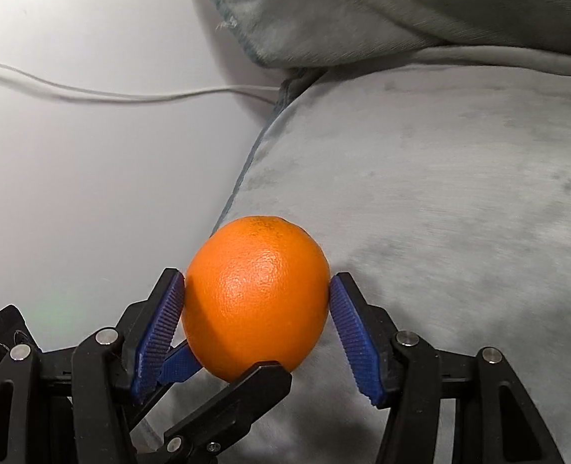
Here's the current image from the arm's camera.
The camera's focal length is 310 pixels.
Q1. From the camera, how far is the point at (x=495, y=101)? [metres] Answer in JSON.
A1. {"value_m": 0.168}

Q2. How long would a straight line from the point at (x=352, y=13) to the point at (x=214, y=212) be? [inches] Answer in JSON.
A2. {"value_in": 9.9}

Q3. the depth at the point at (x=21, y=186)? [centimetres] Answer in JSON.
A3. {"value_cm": 20.0}

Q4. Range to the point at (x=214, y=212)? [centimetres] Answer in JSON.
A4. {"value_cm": 33.9}

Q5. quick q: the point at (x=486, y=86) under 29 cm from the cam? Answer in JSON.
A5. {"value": true}

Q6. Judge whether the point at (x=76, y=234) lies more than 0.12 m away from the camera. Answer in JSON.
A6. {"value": true}

